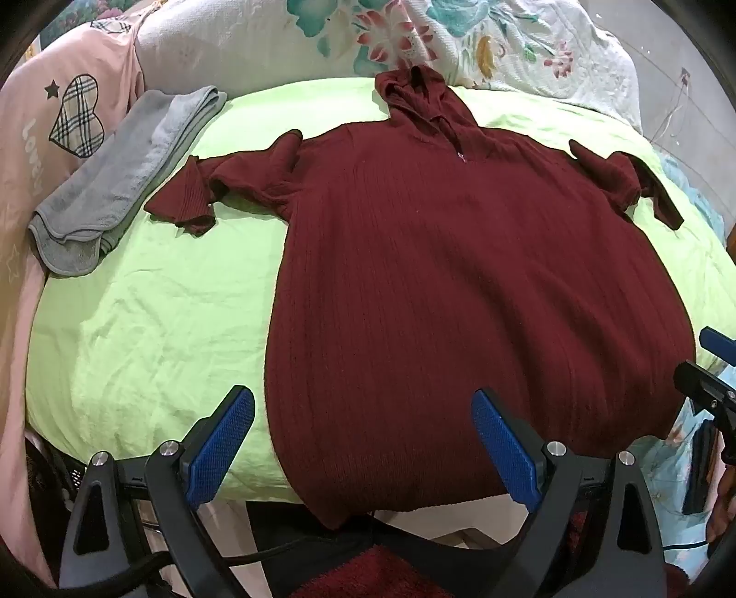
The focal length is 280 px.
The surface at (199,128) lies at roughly 42.8cm from the camera.
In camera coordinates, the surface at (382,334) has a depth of 20.2cm.
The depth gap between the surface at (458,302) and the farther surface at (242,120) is 22.0cm.
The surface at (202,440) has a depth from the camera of 7.1cm.
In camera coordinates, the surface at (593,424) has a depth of 13.8cm.
